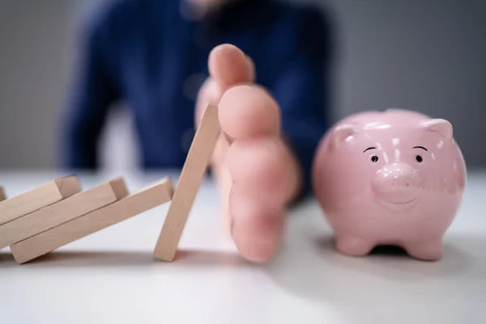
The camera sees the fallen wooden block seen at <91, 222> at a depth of 29 centimeters.
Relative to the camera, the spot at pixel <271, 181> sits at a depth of 25 centimeters.
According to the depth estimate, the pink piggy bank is 27 centimeters from the camera.
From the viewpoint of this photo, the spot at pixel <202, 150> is 28 centimeters away.
